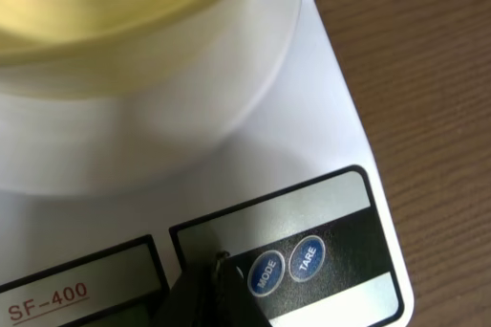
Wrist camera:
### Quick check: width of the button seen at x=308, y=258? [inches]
Probably around 0.6 in.

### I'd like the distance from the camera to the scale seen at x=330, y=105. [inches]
4.1 in.

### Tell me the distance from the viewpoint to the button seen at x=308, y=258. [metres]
I'd estimate 0.101 m.

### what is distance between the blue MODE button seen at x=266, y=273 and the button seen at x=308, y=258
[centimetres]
Best guess: 1.5 cm.

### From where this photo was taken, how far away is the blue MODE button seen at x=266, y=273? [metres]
I'd estimate 0.099 m.

